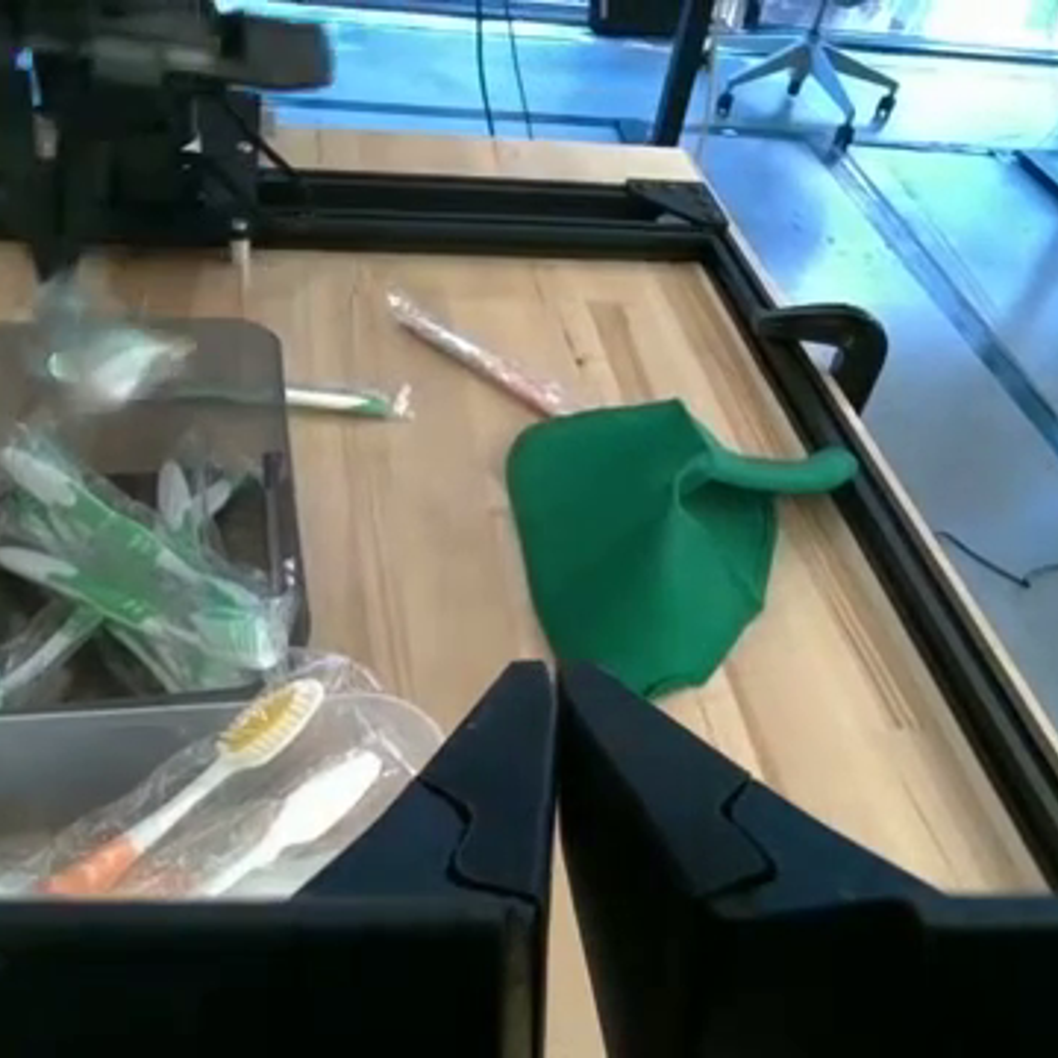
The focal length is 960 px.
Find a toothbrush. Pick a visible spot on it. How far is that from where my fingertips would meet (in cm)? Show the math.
Where the fingertips would meet: at (565, 691), depth ≈ 10.9 cm
Toothbrush: at (321, 803), depth ≈ 25.1 cm
Ahead = object depth - fingertip depth = 25.1 - 10.9 = 14.2 cm
Right of the fingertips ≈ -5.0 cm
Down from the fingertips ≈ 5.4 cm
Distance = √(ahead² + right² + down²) = √(14.2² + (-5.0)² + 5.4²) = 16.0 cm
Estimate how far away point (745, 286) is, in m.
0.617
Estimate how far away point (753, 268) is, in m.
0.631
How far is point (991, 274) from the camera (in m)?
2.674
